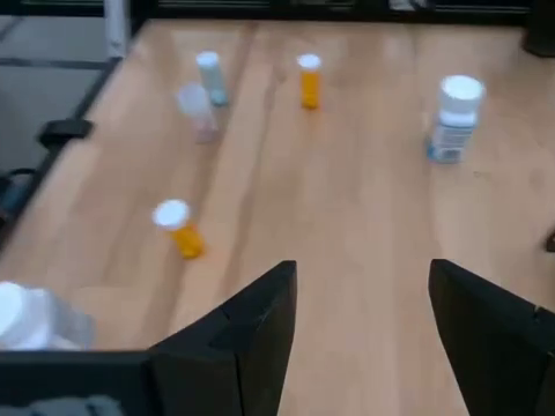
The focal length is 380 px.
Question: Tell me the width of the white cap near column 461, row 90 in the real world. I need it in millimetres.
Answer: 39 mm.

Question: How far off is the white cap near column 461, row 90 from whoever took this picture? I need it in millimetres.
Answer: 358 mm.

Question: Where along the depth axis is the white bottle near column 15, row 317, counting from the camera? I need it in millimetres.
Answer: 232 mm.

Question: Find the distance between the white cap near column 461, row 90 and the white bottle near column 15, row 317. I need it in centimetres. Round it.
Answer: 39 cm.

